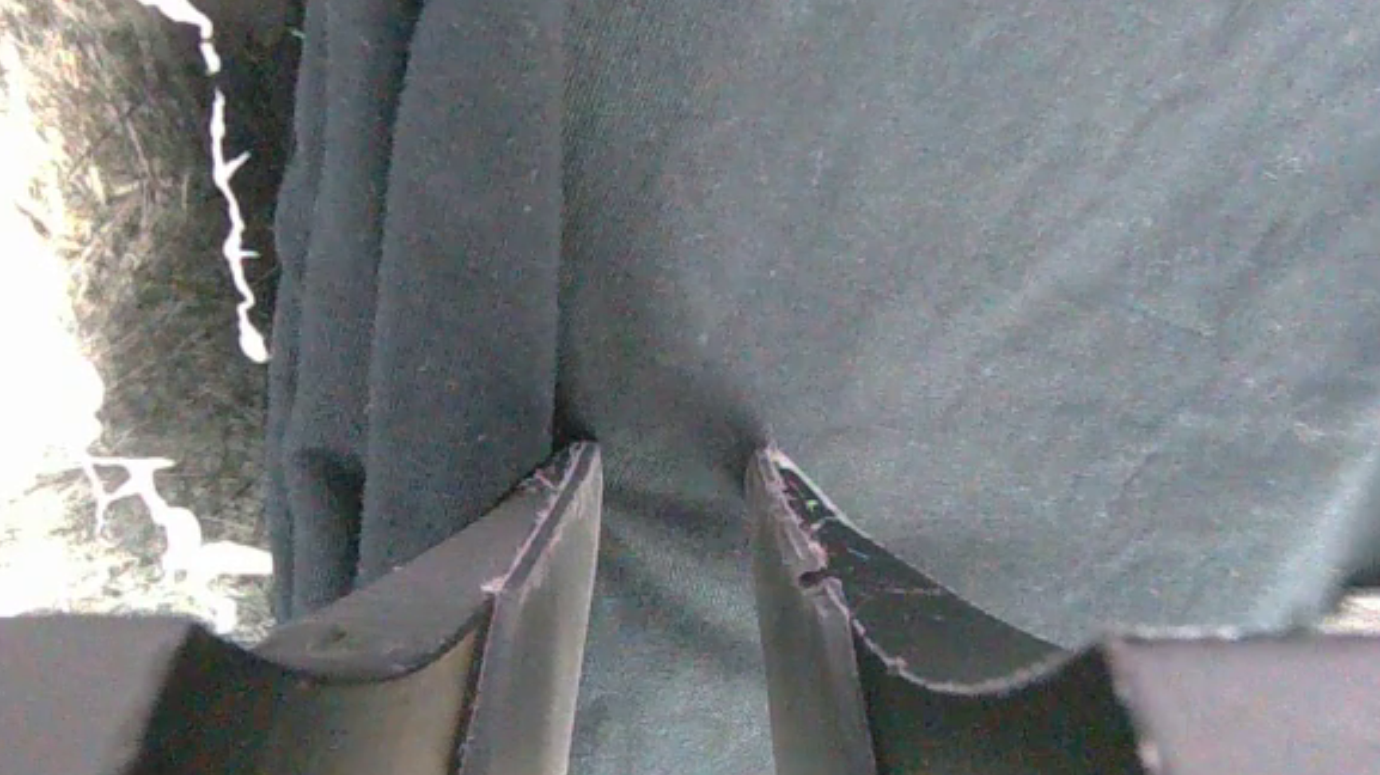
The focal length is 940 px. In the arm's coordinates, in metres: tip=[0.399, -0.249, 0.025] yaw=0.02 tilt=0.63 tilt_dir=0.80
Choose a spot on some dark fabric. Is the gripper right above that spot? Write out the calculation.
Dark fabric: at (957, 137)
Going straight down, the gripper lands at: (655, 464)
Error right in the image ≈ 0.055 m
Error up in the image ≈ 0.049 m
Image right, in the arm's axes = (cos(yaw), sin(yaw)) = (cos(0.02), sin(0.02)) = (1.000, 0.020)
Image up, in the arm's axes = (-sin(yaw), cos(yaw)) = (-0.020, 1.000)
Move = error right · image right + error up · image up = 0.055 · (1.000, 0.020) + 0.049 · (-0.020, 1.000) = (0.054, 0.050) m
Target = tip + move = (0.399, -0.249) + (0.054, 0.050) = (0.453, -0.199) m
Length of the move = √(0.054² + 0.050²) = 0.074 m
Lined up (within 0.02 m)? 0.074 ≥ 0.02, so no
